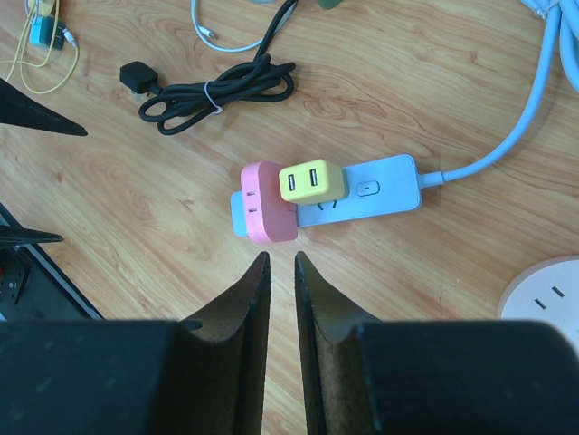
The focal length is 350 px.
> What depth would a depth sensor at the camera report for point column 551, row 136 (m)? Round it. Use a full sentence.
Point column 551, row 136 sits 0.25 m from the camera.
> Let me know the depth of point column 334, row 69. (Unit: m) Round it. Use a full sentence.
In this image, the depth of point column 334, row 69 is roughly 0.33 m.
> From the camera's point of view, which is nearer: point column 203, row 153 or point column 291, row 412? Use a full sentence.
Comparing how far point column 203, row 153 and point column 291, row 412 are from the camera, the nearer is point column 291, row 412.
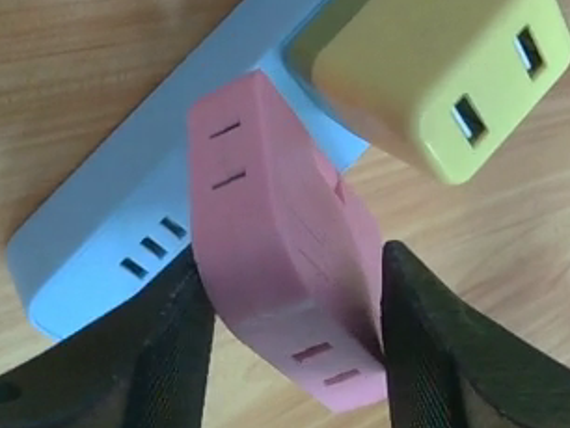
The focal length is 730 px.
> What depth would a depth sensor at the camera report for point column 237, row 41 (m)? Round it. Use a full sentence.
Point column 237, row 41 sits 0.17 m from the camera.
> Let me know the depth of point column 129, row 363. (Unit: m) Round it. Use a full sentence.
In this image, the depth of point column 129, row 363 is roughly 0.08 m.
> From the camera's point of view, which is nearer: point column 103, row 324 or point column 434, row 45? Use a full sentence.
Comparing how far point column 103, row 324 and point column 434, row 45 are from the camera, the nearer is point column 103, row 324.
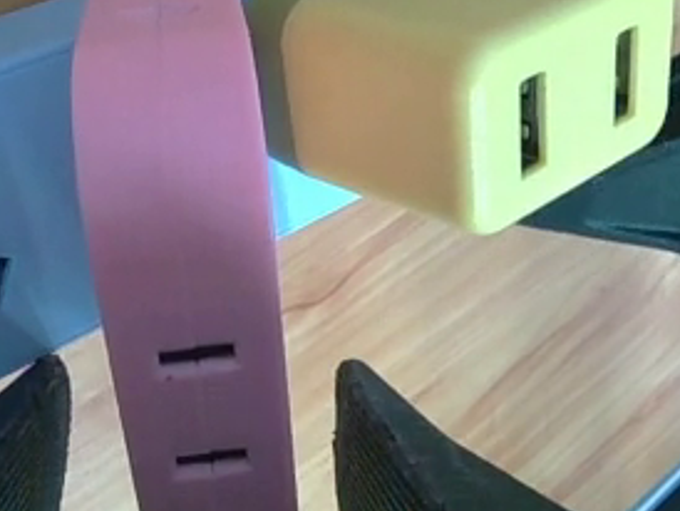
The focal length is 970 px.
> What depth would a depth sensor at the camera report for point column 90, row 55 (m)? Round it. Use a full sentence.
Point column 90, row 55 sits 0.09 m from the camera.
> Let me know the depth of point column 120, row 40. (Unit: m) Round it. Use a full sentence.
In this image, the depth of point column 120, row 40 is roughly 0.09 m.
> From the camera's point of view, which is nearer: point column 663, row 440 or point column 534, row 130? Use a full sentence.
Comparing how far point column 663, row 440 and point column 534, row 130 are from the camera, the nearer is point column 534, row 130.
